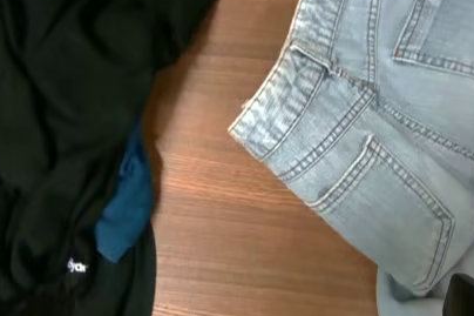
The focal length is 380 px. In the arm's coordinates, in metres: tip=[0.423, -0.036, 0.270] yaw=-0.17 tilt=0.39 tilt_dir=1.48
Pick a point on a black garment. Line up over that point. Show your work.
Black garment: at (60, 21)
Spot straight below the gripper: (272, 173)
Offset right in the image: about -0.160 m
Offset up in the image: about 0.122 m
Image right, in the arm's axes = (cos(yaw), sin(yaw)) = (cos(-0.17), sin(-0.17)) = (0.986, -0.169)
Image up, in the arm's axes = (-sin(yaw), cos(yaw)) = (0.169, 0.986)
Move = offset right * image right + offset up * image up = -0.160 * (0.986, -0.169) + 0.122 * (0.169, 0.986) = (-0.137, 0.147) m
New position = tip + move = (0.423, -0.036) + (-0.137, 0.147) = (0.286, 0.111) m
Length of the move = sqrt((-0.137)^2 + 0.147^2) = 0.201 m
Lined up before the move (within 0.02 m)? 0.201 >= 0.02, so no
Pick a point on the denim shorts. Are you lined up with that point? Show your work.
Denim shorts: at (446, 93)
Spot straight below the gripper: (272, 173)
Offset right in the image: about 0.166 m
Offset up in the image: about 0.079 m
Image right, in the arm's axes = (cos(yaw), sin(yaw)) = (cos(-0.17), sin(-0.17)) = (0.986, -0.169)
Image up, in the arm's axes = (-sin(yaw), cos(yaw)) = (0.169, 0.986)
Move = offset right * image right + offset up * image up = 0.166 * (0.986, -0.169) + 0.079 * (0.169, 0.986) = (0.177, 0.050) m
New position = tip + move = (0.423, -0.036) + (0.177, 0.050) = (0.600, 0.014) m
Length of the move = sqrt(0.177^2 + 0.050^2) = 0.184 m
Lined up (within 0.02 m)? 0.184 >= 0.02, so no
